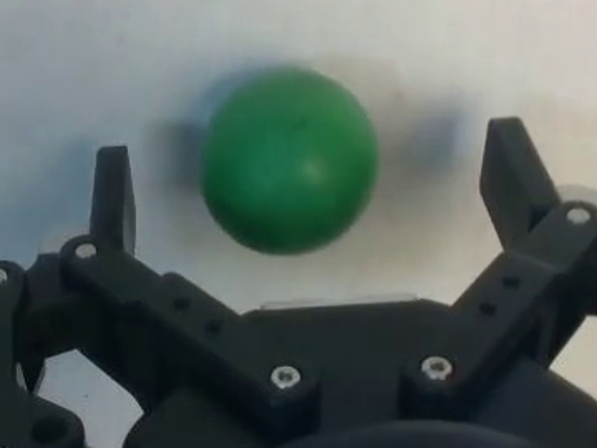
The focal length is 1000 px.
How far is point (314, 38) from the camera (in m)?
0.25
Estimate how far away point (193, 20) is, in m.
0.25
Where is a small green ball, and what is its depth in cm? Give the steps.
Pixel: (291, 161)
Opposite edges: (222, 227), (354, 94)
Size in pixels = sqrt((354 - 222)^2 + (227 - 94)^2) = 187 px
True size: about 4.4 cm
Distance from the camera = focal length * true size / size in pixels = 1000 * 4.4 / 187 = 23.5 cm
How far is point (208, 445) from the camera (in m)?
0.14
